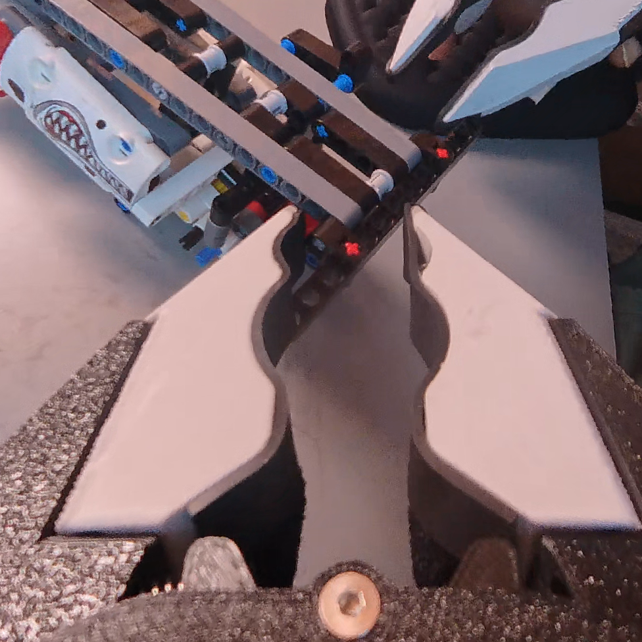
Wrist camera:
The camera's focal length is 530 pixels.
depth to the spot at pixel (x=387, y=446) - 7.5in
how much farther the lego chassis seen at (x=171, y=76) is than the spot at pixel (x=446, y=479) - 2.9in
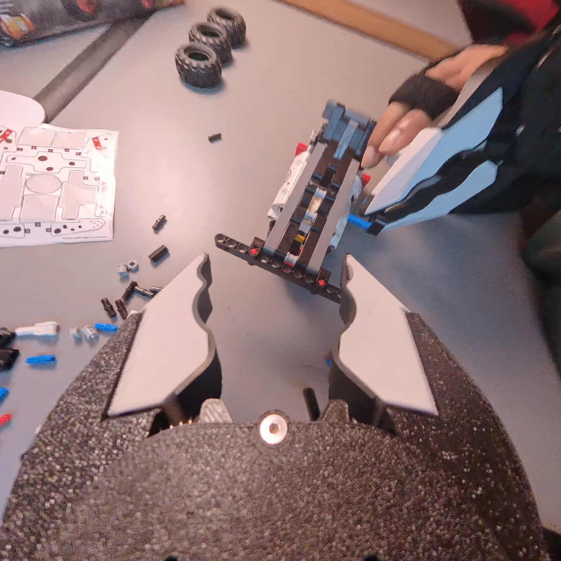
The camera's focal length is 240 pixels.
depth to the spot at pixel (x=11, y=466) - 5.6in
how much farther the grey bench seen at (x=273, y=106) is than the half-built truck seen at (x=312, y=200) - 5.6in
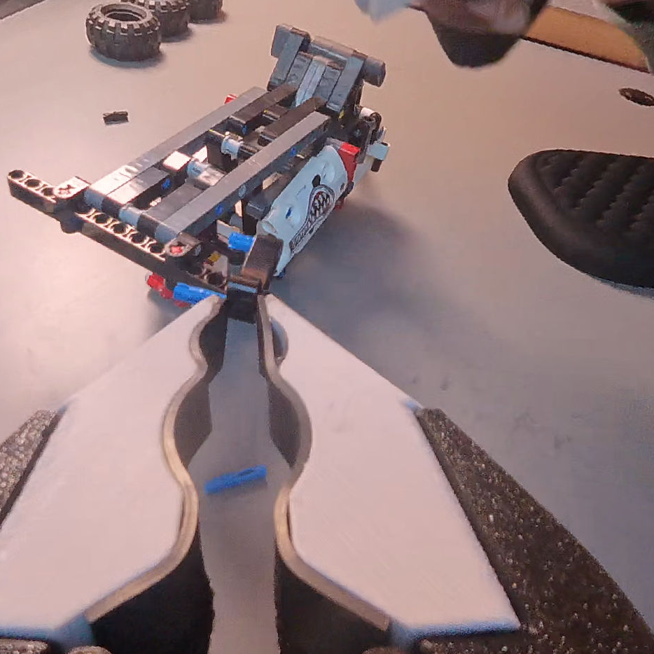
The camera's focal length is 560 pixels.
depth to the spot at pixel (x=560, y=280) - 13.6in
how much farther the spot at pixel (x=11, y=143) is than the spot at pixel (x=566, y=641) - 10.0in
